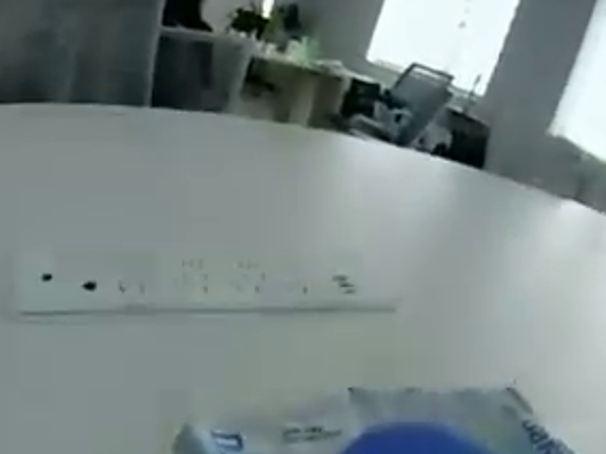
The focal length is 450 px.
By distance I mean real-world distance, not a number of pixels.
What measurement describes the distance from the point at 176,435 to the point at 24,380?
9.6 cm

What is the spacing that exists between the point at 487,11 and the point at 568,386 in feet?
11.995

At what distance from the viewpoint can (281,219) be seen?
45.5cm

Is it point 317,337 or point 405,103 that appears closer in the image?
point 317,337

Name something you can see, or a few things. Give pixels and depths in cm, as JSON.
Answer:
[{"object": "counter", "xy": [213, 200], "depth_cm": 46.5}]

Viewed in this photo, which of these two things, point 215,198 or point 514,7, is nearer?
point 215,198

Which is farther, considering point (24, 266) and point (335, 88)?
point (335, 88)

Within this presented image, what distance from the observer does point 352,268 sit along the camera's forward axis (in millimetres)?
395

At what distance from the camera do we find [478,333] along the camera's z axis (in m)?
0.345

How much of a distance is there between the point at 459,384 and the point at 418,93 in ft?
8.929

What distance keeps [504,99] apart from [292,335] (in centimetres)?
319.4

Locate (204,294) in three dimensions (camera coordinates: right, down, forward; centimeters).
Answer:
(-7.1, 4.6, 31.7)

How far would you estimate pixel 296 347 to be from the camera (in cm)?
28.4

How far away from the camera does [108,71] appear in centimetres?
91.5

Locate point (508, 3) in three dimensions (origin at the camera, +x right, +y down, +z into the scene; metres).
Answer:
(1.503, -1.813, 2.967)

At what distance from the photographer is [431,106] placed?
8.417 ft

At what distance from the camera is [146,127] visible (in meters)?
0.678

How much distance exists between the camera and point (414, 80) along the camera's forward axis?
2901mm
